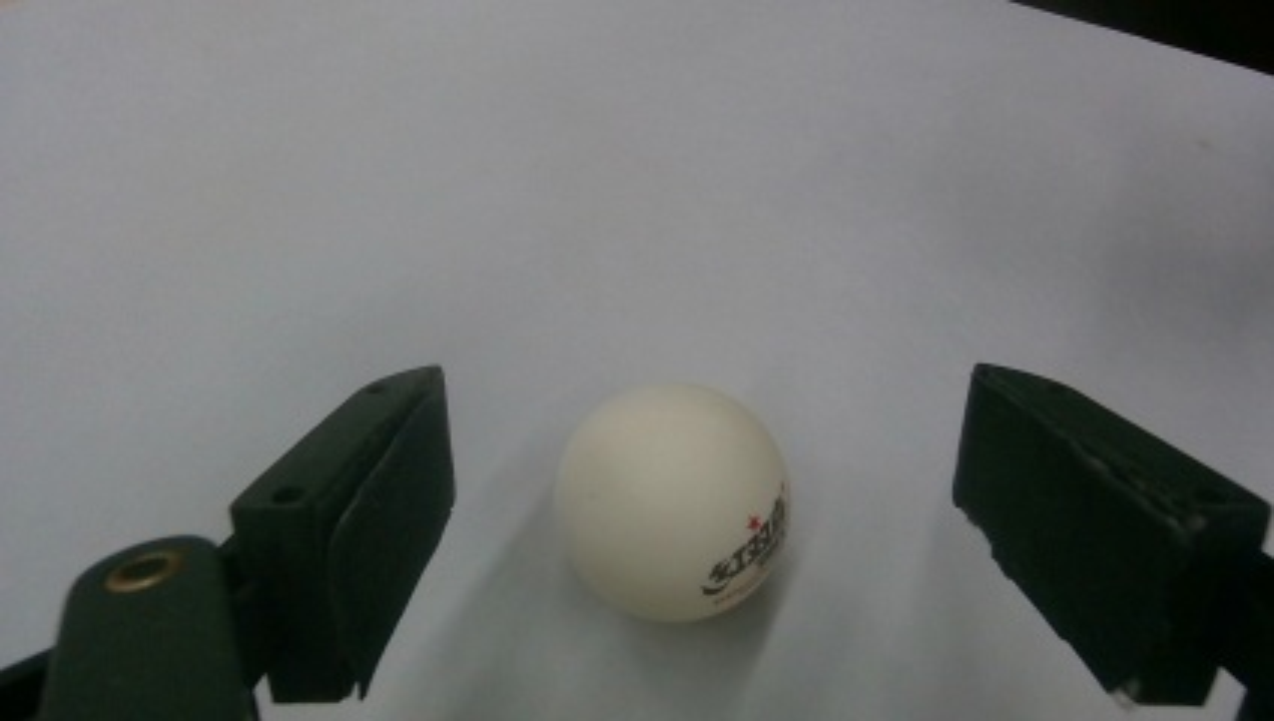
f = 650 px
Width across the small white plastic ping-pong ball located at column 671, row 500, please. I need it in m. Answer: 0.036 m
